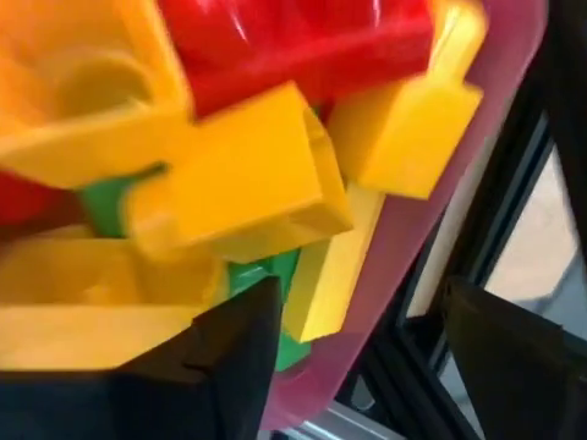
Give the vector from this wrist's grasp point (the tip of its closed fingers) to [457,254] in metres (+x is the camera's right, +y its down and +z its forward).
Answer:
(0.079, 0.002, 0.121)

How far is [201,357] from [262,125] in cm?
5.2

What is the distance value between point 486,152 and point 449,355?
12.4cm

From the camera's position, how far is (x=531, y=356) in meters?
0.06

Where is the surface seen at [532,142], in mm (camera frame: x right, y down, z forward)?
(122, -40, 190)

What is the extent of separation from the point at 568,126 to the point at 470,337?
7.8 cm

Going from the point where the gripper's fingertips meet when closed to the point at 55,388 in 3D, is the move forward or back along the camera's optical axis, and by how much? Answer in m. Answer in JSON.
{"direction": "back", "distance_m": 0.072}

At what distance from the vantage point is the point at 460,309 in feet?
0.30

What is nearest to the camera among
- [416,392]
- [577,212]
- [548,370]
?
[548,370]

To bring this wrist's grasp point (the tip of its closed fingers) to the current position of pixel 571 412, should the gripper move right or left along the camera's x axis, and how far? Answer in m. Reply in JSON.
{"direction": "right", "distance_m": 0.022}

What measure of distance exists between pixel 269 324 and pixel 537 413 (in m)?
0.05

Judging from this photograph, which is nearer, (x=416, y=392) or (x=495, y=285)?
(x=416, y=392)

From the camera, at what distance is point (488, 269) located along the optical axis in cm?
22.7

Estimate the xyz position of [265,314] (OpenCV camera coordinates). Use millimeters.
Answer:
(-6, 20, 85)

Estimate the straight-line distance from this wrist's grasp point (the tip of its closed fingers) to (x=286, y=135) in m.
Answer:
0.05

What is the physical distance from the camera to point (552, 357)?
0.06 m

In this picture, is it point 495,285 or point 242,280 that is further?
point 495,285

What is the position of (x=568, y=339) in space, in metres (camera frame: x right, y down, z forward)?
(0.048, 0.021, 0.065)

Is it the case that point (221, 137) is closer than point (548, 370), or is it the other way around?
point (548, 370)

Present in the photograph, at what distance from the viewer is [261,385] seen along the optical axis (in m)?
0.08

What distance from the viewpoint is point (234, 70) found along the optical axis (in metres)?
0.09

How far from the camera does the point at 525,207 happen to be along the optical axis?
22.5 centimetres

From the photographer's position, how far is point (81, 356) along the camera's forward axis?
4.43 inches

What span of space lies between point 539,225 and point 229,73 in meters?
0.23

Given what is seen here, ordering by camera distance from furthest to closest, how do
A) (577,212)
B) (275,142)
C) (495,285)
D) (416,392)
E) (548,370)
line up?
(495,285), (416,392), (577,212), (275,142), (548,370)

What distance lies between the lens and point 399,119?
107 millimetres

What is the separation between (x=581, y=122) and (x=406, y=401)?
16.2 centimetres
